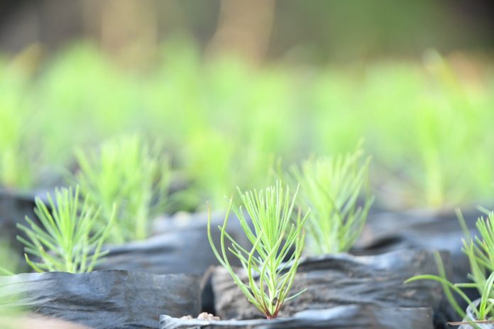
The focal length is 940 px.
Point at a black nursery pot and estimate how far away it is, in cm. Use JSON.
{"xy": [174, 247], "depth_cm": 44.0}
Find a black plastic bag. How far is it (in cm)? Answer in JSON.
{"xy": [348, 284], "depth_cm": 38.9}
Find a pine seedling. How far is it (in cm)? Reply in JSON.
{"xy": [265, 247], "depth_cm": 35.9}
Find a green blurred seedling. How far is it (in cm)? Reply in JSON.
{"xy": [333, 200], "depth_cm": 41.1}
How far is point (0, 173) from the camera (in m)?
0.51
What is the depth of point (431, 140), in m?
0.55
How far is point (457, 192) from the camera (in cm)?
55.7
